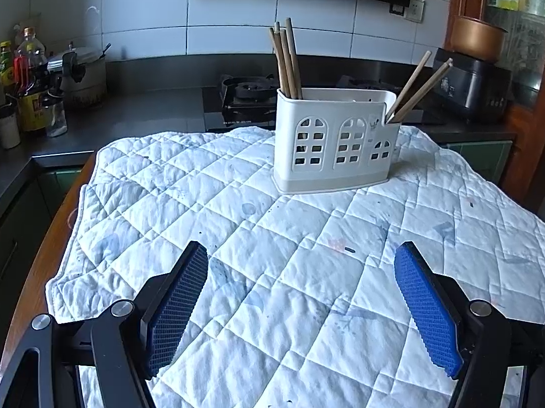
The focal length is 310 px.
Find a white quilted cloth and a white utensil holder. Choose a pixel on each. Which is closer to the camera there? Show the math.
White quilted cloth: at (301, 377), depth ≈ 20.6 cm
White utensil holder: at (334, 141), depth ≈ 43.3 cm
Comparison: 20.6 < 43.3
Closer: white quilted cloth
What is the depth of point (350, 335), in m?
0.248
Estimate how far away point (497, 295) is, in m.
0.288
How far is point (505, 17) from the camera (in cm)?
101.8
